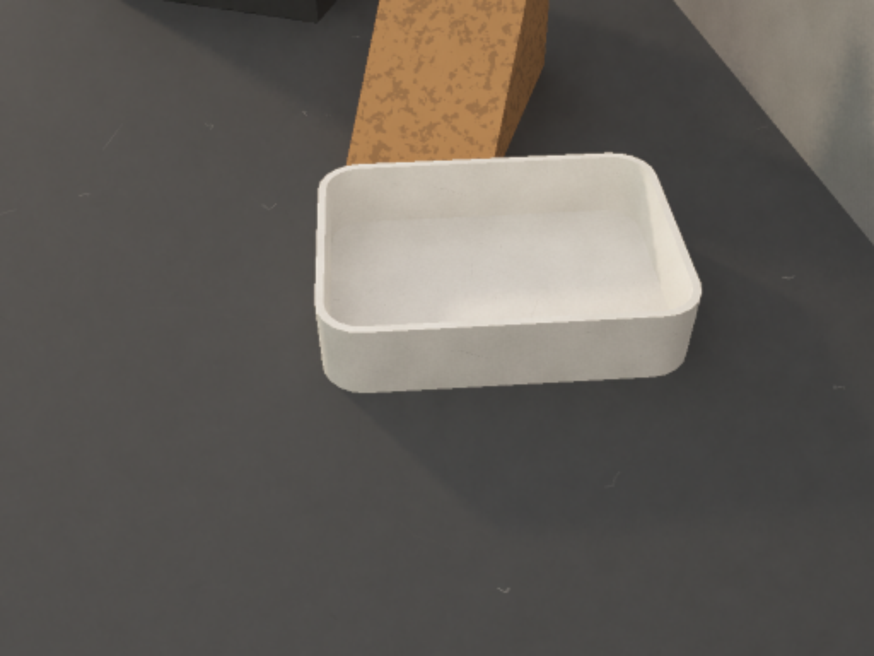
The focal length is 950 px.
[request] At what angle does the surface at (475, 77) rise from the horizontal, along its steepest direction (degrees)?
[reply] About 45°
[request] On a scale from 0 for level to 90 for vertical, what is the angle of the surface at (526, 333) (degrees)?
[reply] About 90°
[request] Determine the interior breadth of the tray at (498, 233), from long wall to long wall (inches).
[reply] About 2.5 inches
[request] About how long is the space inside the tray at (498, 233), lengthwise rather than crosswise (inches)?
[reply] About 3.5 inches
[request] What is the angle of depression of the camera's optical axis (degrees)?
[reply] About 44°
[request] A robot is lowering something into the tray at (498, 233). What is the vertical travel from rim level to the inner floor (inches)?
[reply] About 0.7 inches
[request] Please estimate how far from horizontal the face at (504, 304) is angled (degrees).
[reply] About 0°
